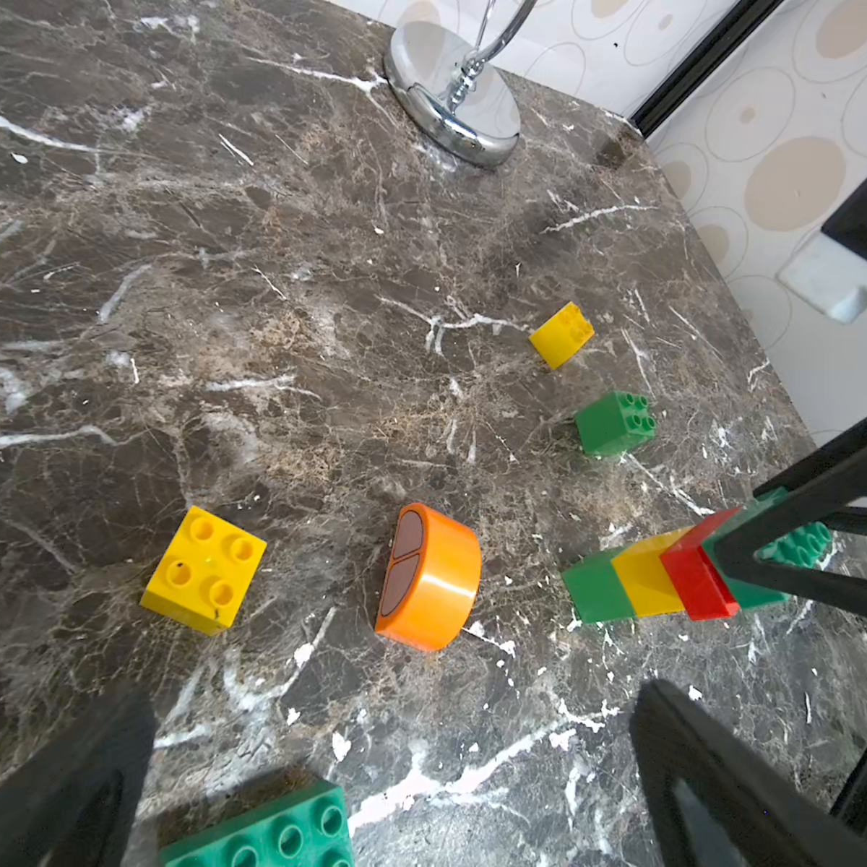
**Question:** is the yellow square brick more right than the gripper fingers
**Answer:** no

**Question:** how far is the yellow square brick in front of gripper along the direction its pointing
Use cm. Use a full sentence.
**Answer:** Ignoring sideways offset, the yellow square brick is ahead of the fingertips along the gripper's pointing direction by 7 cm.

